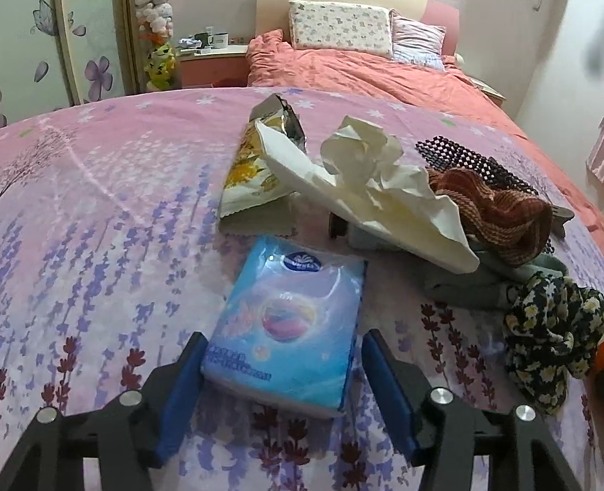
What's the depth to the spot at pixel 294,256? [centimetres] 13.3
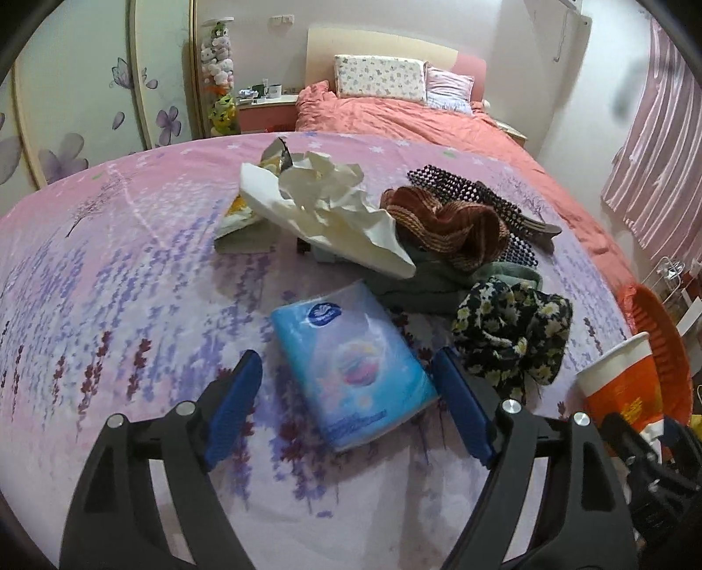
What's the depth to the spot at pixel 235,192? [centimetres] 22.9
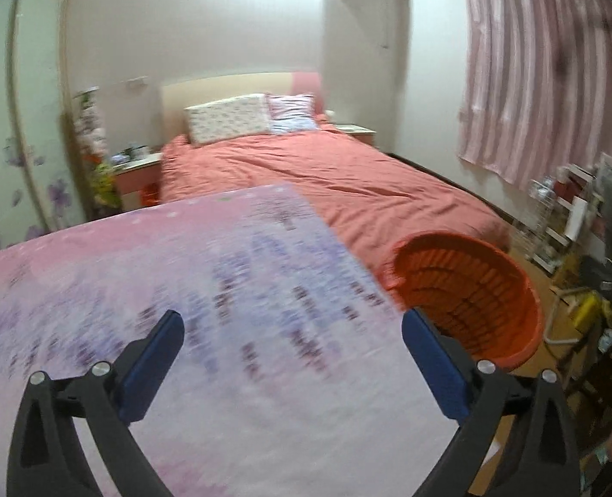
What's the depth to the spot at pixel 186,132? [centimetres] 189.3
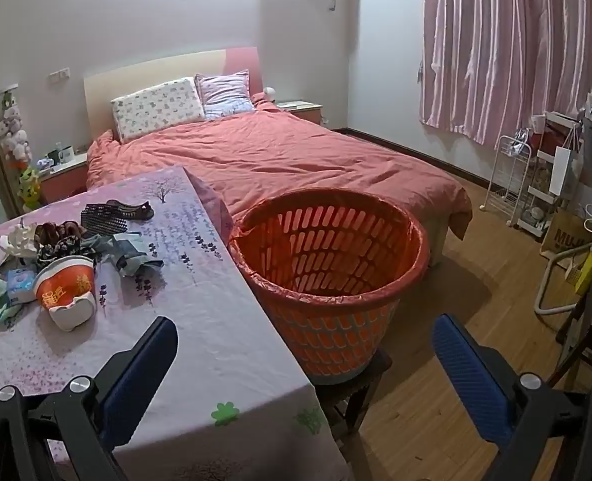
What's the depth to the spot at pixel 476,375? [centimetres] 7.3
